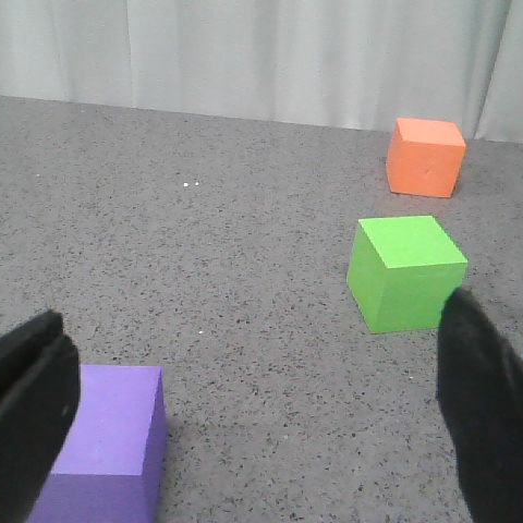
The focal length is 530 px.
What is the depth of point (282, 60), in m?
0.66
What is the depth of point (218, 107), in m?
0.69
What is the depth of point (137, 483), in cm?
23.4
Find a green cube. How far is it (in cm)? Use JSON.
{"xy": [406, 266], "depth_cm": 35.9}
